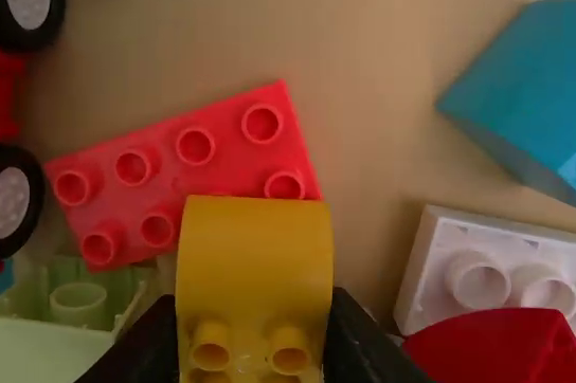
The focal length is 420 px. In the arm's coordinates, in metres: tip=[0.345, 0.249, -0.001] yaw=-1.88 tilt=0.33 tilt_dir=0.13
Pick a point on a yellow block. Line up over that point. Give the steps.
Yellow block: pixel (255, 250)
Going straight down, the gripper lands at: (252, 314)
Error right in the picture ~ 0.002 m
Error up in the picture ~ 0.019 m
Picture right, in the arm's axes = (cos(yaw), sin(yaw)) = (cos(-1.88), sin(-1.88)) = (-0.304, -0.953)
Picture up, in the arm's axes = (-sin(yaw), cos(yaw)) = (0.953, -0.304)
Move = error right * picture right + error up * picture up = 0.002 * (-0.304, -0.953) + 0.019 * (0.953, -0.304) = (0.017, -0.008) m
New position = tip + move = (0.345, 0.249) + (0.017, -0.008) = (0.362, 0.241) m
Distance to move = sqrt(0.017**2 + (-0.008)**2) = 0.019 m
Already lined up (within 0.02 m)? 0.019 < 0.02, so yes
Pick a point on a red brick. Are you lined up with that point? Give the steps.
Red brick: pixel (173, 172)
Going straight down, the gripper lands at: (252, 314)
Error right in the picture ~ -0.020 m
Error up in the picture ~ 0.032 m
Picture right, in the arm's axes = (cos(yaw), sin(yaw)) = (cos(-1.88), sin(-1.88)) = (-0.304, -0.953)
Picture up, in the arm's axes = (-sin(yaw), cos(yaw)) = (0.953, -0.304)
Move = error right * picture right + error up * picture up = -0.020 * (-0.304, -0.953) + 0.032 * (0.953, -0.304) = (0.037, 0.009) m
New position = tip + move = (0.345, 0.249) + (0.037, 0.009) = (0.382, 0.258) m
Distance to move = sqrt(0.037**2 + 0.009**2) = 0.038 m
Lined up (within 0.02 m)? 0.038 >= 0.02, so no
